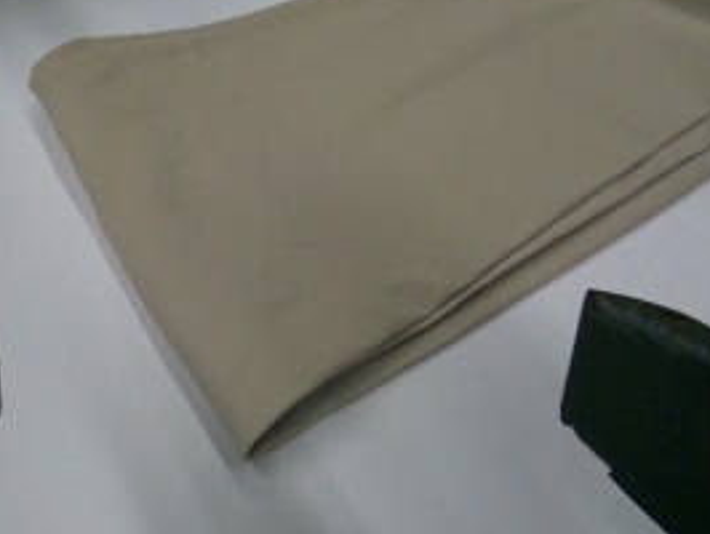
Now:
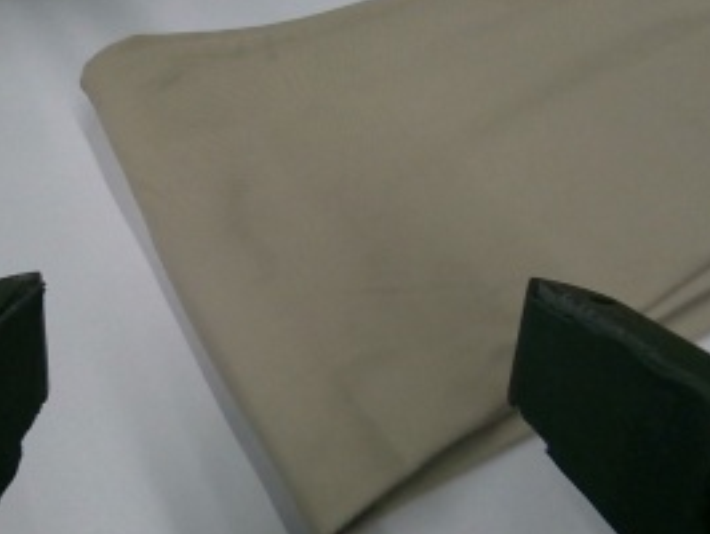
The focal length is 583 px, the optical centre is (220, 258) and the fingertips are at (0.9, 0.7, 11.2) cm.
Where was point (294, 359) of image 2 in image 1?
[221, 305]
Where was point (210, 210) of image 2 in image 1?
[148, 187]
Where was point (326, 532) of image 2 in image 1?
[248, 443]
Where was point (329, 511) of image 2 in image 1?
[250, 425]
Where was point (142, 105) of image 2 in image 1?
[85, 100]
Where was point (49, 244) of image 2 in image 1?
[4, 227]
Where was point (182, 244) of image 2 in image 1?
[123, 216]
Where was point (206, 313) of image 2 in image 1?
[145, 274]
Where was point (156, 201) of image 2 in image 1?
[99, 182]
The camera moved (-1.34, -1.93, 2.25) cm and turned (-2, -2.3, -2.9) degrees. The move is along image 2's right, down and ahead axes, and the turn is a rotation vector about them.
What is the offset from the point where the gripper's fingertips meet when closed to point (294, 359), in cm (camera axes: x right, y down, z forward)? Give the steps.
Match in image 1: (221, 305)
Lens distortion: small
Without the rotation = (221, 305) rotated by (2, 2.3, 2.9) degrees = (243, 285)
Disparity in y = 285 - 359 = -74 px
Pixels from centre = 285 - 258 = 27 px
Depth = (focal length * move down - pixels from centre * move ahead) / disparity = (583 * (-1.93) - 27 * 2.25) / (-74) = (-1125.19 - 60.75) / (-74) = -1185.94 / (-74) = 16.0 cm
Right of the camera = (x - centre x) * depth / focal length = (294 - 220) * 16.0 / 583 = 2.0 cm
Down from the camera = (y - centre y) * depth / focal length = (359 - 258) * 16.0 / 583 = 2.8 cm
From the fingertips = (right, down, depth) - fingertips = (2.0, 2.8, 16.0) - (0.9, 0.7, 11.2) = (1.1, 2.1, 4.8) cm
Between the fingers? no
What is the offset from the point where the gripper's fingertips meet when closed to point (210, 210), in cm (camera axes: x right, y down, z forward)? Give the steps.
Match in image 1: (148, 187)
Lens distortion: small
Without the rotation = (148, 187) rotated by (2, 2.3, 2.9) degrees = (176, 164)
Disparity in y = 164 - 210 = -46 px
Pixels from centre = 164 - 258 = -94 px
Depth = (focal length * move down - pixels from centre * move ahead) / disparity = (583 * (-1.93) - (-94) * 2.25) / (-46) = (-1125.19 - (-211.5)) / (-46) = -913.69 / (-46) = 19.9 cm
Right of the camera = (x - centre x) * depth / focal length = (210 - 220) * 19.9 / 583 = -0.3 cm
Down from the camera = (y - centre y) * depth / focal length = (210 - 258) * 19.9 / 583 = -1.6 cm
From the fingertips = (right, down, depth) - fingertips = (-0.3, -1.6, 19.9) - (0.9, 0.7, 11.2) = (-1.2, -2.3, 8.7) cm
Between the fingers? no
